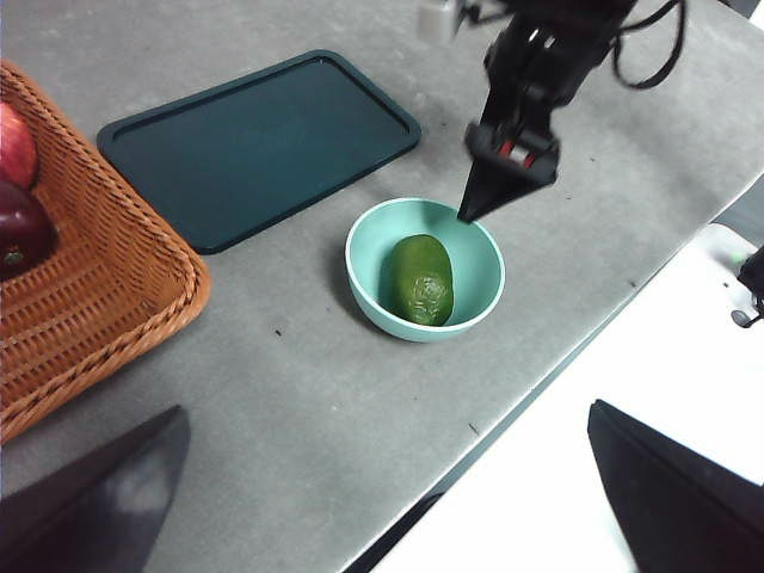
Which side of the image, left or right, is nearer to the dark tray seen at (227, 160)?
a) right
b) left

b

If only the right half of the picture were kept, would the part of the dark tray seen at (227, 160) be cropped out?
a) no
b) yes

b

